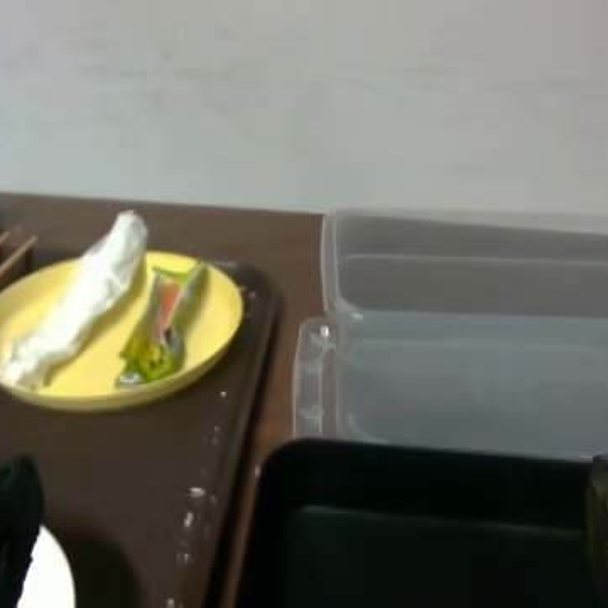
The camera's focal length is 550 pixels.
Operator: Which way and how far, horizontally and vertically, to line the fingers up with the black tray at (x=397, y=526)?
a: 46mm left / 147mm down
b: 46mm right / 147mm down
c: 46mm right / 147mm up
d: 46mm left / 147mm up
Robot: b
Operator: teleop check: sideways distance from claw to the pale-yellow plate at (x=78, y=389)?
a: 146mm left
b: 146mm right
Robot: a
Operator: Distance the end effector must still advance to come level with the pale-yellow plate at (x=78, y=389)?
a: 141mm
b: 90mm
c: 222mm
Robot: c
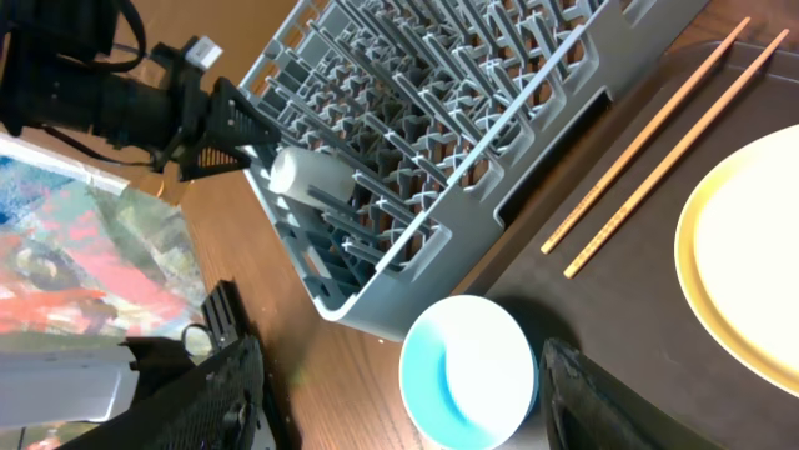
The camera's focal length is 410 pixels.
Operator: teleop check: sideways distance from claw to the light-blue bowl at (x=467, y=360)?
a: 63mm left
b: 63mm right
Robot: b
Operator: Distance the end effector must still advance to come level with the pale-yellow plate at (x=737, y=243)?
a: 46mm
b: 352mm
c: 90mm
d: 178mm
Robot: d
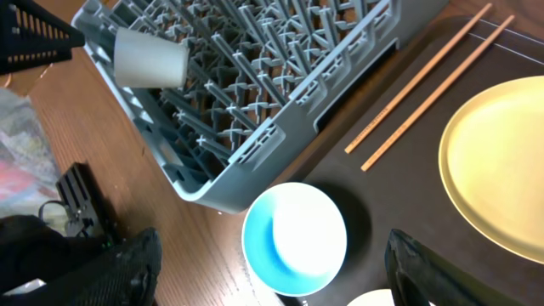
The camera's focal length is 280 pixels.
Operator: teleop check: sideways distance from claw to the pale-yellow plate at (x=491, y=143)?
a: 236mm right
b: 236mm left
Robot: a
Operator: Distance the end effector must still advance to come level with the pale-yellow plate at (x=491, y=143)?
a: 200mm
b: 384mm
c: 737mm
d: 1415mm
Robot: a
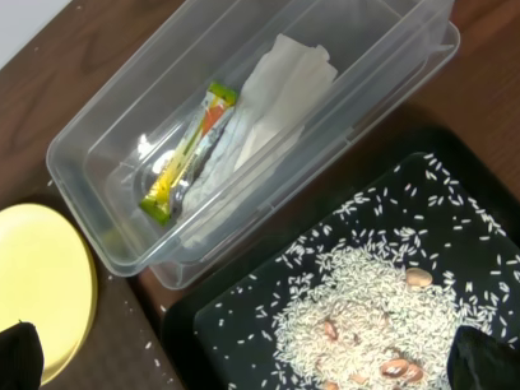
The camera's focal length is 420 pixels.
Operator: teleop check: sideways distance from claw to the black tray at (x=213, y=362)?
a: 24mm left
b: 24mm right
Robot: a
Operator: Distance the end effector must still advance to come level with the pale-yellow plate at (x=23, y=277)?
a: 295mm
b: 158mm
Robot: a
